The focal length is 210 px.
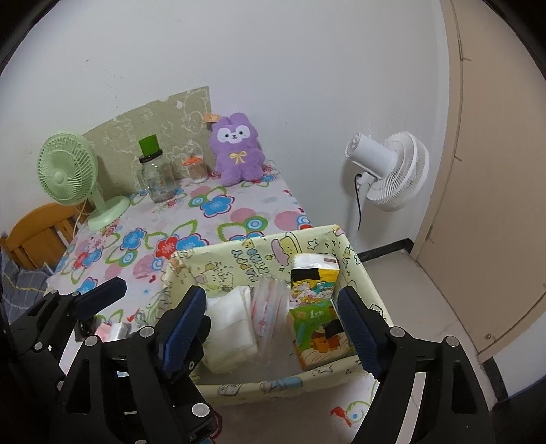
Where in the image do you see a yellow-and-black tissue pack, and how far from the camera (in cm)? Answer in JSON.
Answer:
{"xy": [314, 277], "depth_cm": 21.6}

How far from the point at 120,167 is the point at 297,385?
77.3cm

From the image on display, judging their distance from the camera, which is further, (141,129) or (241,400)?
(141,129)

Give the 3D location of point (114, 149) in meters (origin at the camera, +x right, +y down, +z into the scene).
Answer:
(-0.526, -0.284, 0.515)

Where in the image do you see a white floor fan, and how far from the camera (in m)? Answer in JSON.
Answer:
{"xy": [389, 171], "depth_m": 0.569}

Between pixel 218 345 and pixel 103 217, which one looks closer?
pixel 218 345

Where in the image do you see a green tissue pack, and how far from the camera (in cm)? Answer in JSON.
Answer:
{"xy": [317, 333], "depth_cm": 20.2}

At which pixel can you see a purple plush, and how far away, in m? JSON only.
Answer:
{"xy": [239, 150], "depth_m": 0.522}

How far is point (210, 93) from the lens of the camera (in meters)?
0.508

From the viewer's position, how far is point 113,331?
22.2 cm

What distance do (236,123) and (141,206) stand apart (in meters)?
0.373

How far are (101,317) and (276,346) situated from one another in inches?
12.21

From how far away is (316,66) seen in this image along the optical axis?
1.652ft

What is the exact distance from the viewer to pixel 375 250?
3.837 ft

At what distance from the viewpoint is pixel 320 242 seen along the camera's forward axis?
0.781 feet

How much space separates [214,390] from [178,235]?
35.0 cm

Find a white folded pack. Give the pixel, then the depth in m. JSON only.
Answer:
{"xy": [232, 324], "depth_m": 0.194}

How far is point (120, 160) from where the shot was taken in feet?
1.792

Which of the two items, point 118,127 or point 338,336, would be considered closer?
point 338,336

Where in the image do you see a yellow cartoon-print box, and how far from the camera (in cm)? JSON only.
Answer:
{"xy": [259, 246], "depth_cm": 22.9}

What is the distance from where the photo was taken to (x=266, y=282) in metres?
0.241

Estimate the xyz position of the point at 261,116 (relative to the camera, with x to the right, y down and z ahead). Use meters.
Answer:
(-0.030, -0.369, 0.590)

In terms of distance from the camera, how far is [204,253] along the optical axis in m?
0.222
